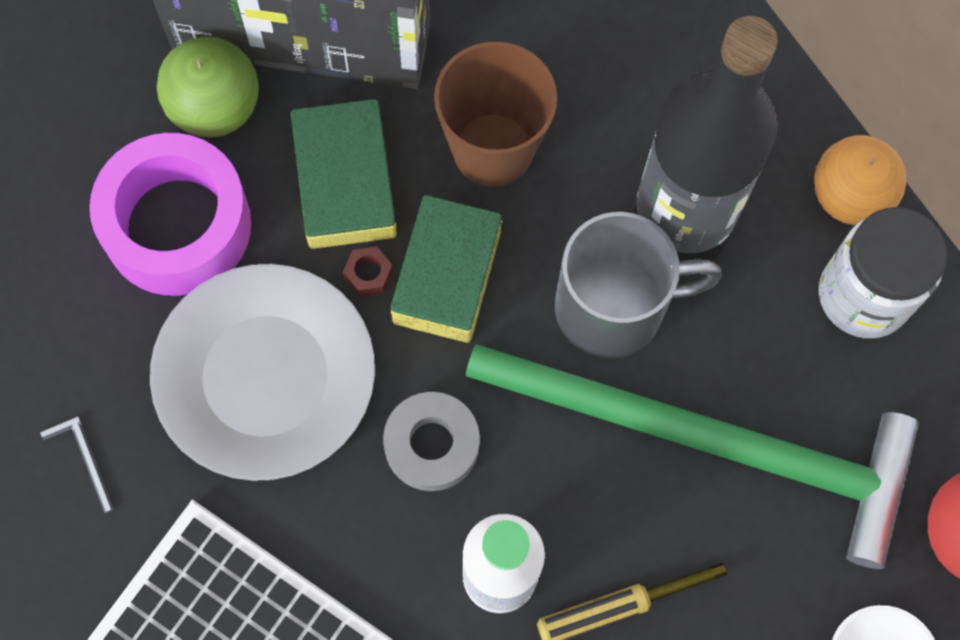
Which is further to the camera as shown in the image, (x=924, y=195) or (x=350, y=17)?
(x=924, y=195)

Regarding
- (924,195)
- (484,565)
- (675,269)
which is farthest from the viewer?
(924,195)

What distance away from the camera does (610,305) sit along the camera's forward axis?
3.766ft

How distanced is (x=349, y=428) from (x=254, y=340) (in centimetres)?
10.3

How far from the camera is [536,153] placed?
1.188 m

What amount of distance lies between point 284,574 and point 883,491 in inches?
16.91

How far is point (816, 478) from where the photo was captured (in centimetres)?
109.3

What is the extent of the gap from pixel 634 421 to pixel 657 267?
0.115 m

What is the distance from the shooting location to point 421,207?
1.135 meters

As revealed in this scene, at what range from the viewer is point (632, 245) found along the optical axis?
3.691ft

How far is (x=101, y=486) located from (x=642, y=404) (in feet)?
1.297

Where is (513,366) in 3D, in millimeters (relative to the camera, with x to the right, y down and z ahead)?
(24, 34, 1110)

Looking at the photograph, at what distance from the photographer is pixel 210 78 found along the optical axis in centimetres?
112.8

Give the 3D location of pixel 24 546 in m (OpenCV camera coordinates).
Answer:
(-0.327, 0.162, 1.093)

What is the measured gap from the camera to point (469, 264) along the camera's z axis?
1.122 metres

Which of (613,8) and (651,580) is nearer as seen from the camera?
(651,580)

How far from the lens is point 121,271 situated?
1.142 metres

